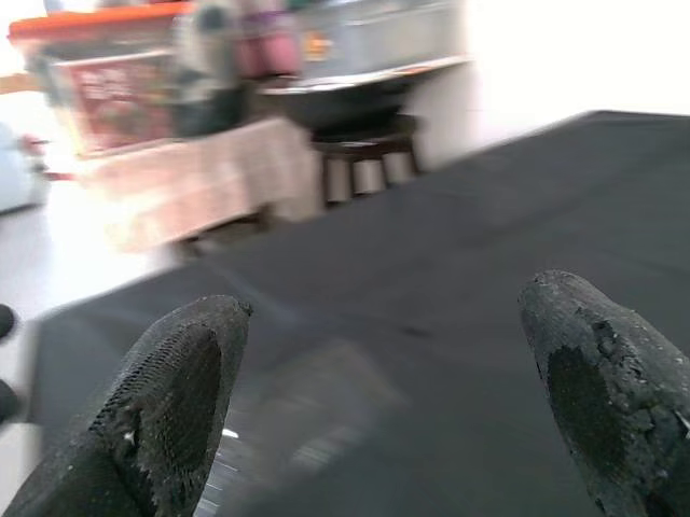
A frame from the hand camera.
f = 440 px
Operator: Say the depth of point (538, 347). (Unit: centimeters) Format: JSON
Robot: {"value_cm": 8.9}
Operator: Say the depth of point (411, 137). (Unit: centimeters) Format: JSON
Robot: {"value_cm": 86.4}
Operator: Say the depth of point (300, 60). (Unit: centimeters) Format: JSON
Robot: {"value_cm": 89.3}
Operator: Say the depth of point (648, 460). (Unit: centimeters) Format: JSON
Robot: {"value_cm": 6.2}
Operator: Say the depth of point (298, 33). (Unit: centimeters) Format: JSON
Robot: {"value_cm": 85.7}
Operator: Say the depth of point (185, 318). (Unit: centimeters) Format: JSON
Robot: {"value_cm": 7.9}
